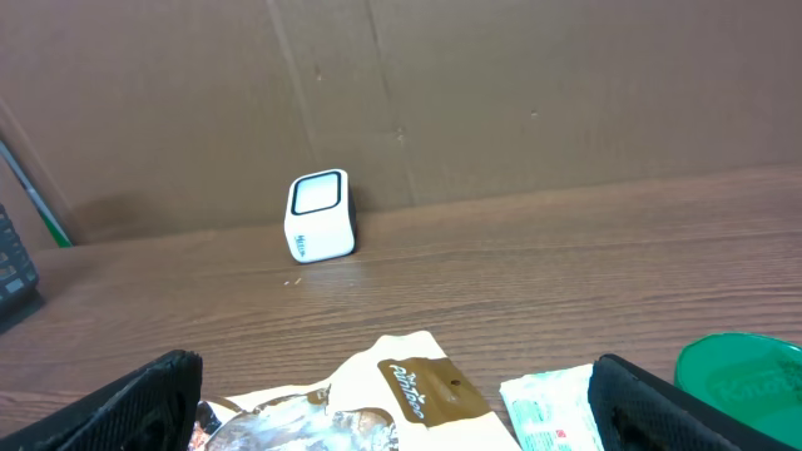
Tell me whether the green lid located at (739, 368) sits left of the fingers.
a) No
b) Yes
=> a)
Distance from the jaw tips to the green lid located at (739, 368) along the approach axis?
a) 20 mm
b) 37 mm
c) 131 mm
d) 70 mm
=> d)
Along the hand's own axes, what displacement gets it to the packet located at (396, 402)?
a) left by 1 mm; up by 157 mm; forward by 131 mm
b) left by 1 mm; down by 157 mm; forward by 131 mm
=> b)
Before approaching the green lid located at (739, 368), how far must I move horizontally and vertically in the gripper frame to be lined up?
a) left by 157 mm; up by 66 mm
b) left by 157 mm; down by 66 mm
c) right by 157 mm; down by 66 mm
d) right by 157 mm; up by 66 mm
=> c)
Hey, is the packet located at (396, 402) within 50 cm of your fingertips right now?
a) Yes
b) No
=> a)
